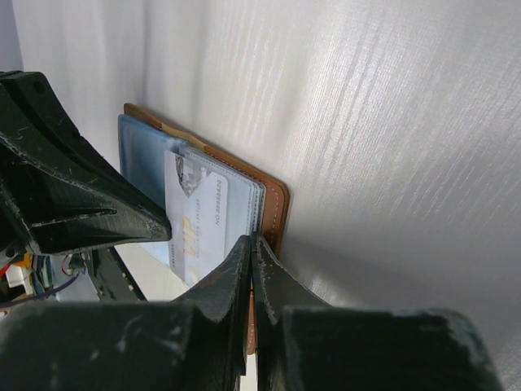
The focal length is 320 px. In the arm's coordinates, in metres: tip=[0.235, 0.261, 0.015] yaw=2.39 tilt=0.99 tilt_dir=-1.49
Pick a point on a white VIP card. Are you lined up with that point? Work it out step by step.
White VIP card: at (196, 191)
Spot straight below the gripper: (261, 238)
Offset right in the image ~ -0.042 m
Offset up in the image ~ 0.017 m
Image right, in the arm's axes = (cos(yaw), sin(yaw)) = (cos(2.39), sin(2.39)) = (-0.731, 0.683)
Image up, in the arm's axes = (-sin(yaw), cos(yaw)) = (-0.683, -0.731)
Move = offset right * image right + offset up * image up = -0.042 * (-0.731, 0.683) + 0.017 * (-0.683, -0.731) = (0.019, -0.041) m
Goal = tip + move = (0.235, 0.261) + (0.019, -0.041) = (0.254, 0.220) m
Length of the move = sqrt(0.019**2 + (-0.041)**2) = 0.045 m
Lined up (within 0.02 m)? 0.045 >= 0.02, so no
